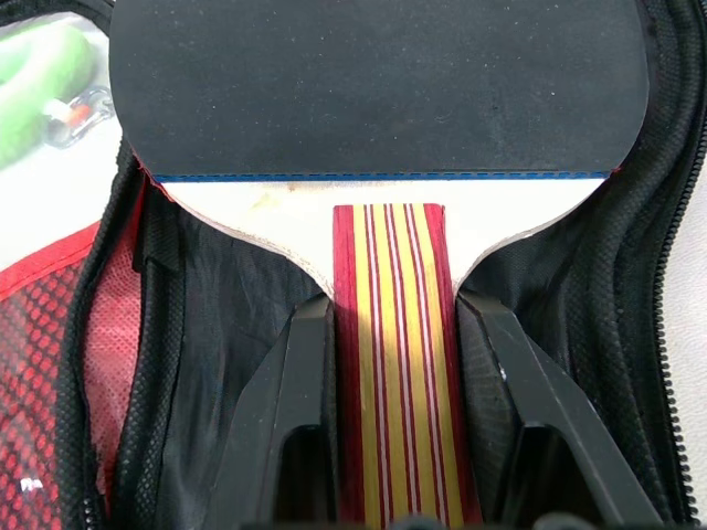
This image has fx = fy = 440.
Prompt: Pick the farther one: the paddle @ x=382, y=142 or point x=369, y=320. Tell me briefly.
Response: The more distant is the paddle @ x=382, y=142.

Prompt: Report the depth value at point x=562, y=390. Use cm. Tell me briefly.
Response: Roughly 6.3 cm.

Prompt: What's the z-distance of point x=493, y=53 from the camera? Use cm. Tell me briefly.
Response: The depth is 11.2 cm.

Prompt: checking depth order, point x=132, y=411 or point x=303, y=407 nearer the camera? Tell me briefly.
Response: Looks like point x=303, y=407.

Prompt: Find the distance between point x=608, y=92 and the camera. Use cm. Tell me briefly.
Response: Roughly 11.1 cm from the viewpoint.

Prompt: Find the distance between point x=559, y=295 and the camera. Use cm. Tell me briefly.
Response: 11.6 cm, roughly.

